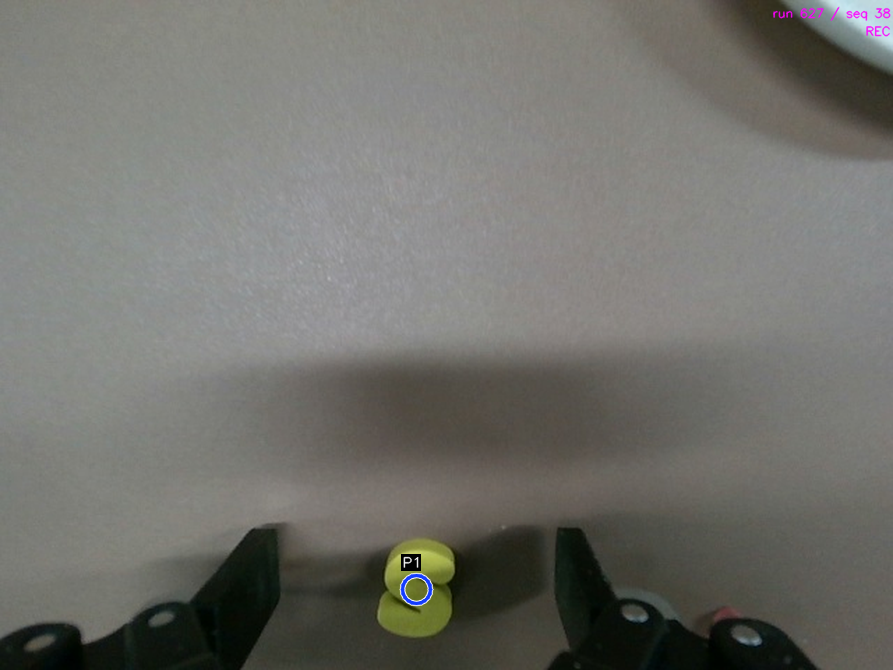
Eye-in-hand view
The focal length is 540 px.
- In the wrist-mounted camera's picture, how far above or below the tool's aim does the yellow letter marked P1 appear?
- Looks like 0.3 inches down.
